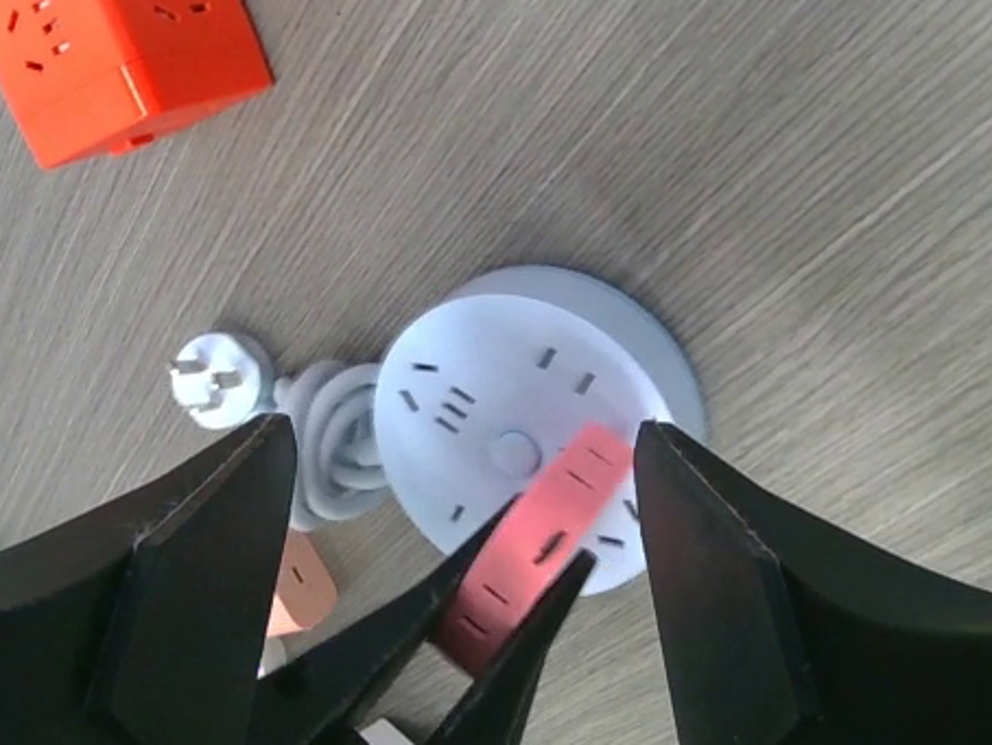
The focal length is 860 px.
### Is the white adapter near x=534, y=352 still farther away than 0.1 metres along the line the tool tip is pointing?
No

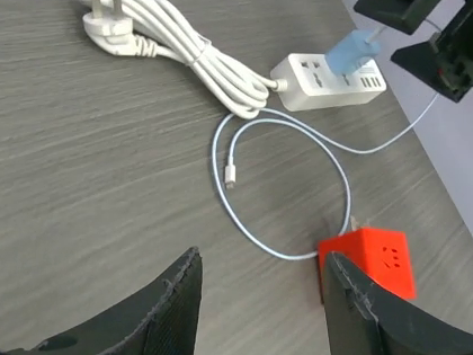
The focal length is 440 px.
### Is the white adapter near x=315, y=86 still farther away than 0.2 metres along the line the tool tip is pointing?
Yes

